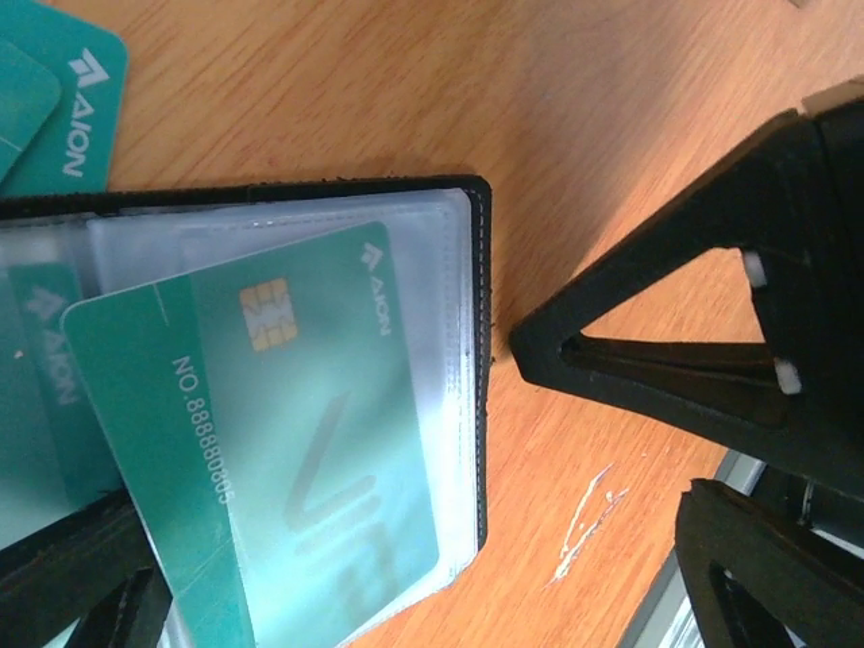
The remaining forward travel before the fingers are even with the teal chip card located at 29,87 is 0.3 in.
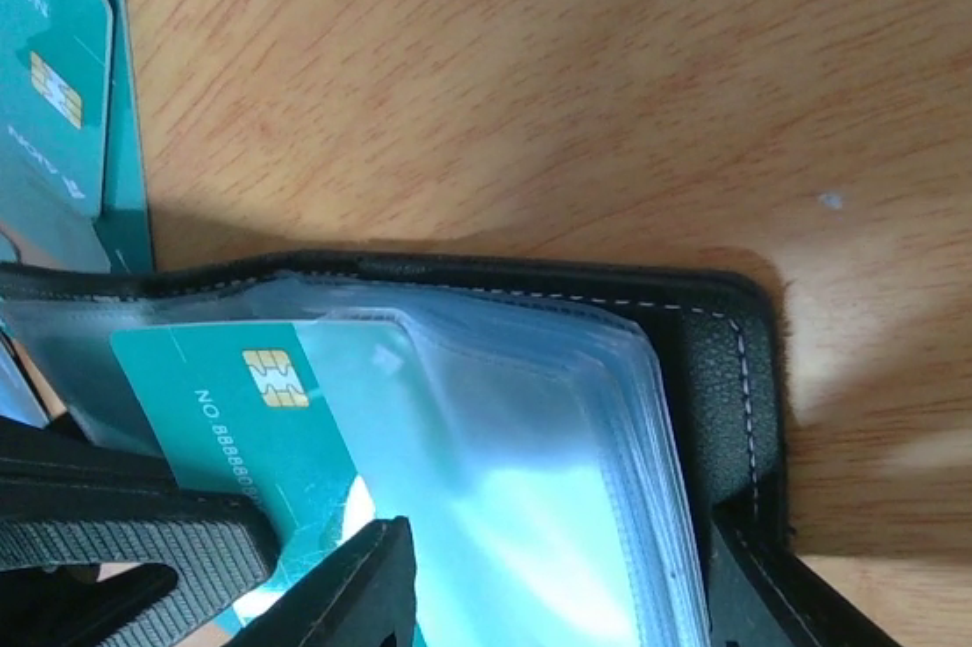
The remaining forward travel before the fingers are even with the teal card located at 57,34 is 1.5 in.
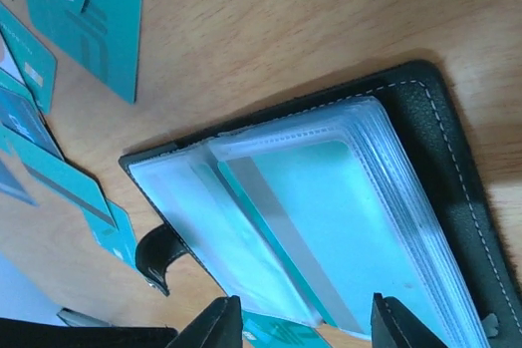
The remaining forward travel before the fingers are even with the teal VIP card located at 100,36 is 2.9 in.
